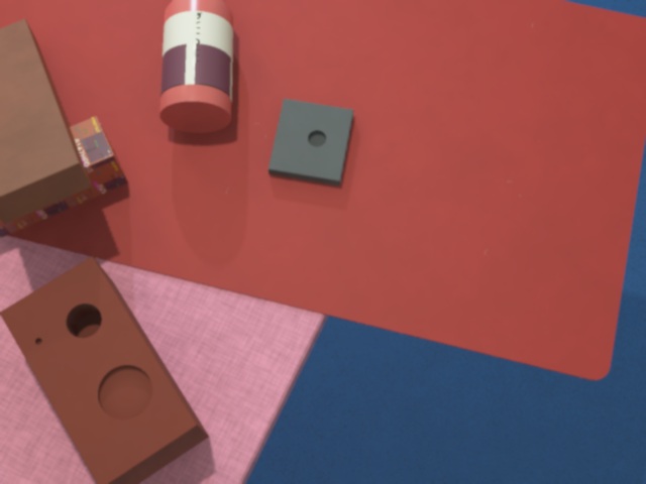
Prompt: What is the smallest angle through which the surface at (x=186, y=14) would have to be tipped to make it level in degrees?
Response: 13°

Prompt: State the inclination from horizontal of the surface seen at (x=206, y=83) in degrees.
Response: 24°

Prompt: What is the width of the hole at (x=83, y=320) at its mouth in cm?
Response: 2.6 cm

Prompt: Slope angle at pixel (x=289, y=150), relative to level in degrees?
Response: 0°

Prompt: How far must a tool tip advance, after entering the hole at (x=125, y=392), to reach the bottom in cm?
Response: 0.6 cm

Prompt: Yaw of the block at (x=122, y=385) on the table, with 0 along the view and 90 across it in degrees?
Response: 33°

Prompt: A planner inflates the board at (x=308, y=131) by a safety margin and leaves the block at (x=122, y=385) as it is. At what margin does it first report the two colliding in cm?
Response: 15.5 cm

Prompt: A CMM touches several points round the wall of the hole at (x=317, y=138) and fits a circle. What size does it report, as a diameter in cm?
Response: 1.6 cm

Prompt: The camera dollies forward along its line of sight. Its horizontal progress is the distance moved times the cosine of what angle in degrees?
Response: 71°

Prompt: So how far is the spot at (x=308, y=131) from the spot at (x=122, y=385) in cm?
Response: 26.2 cm

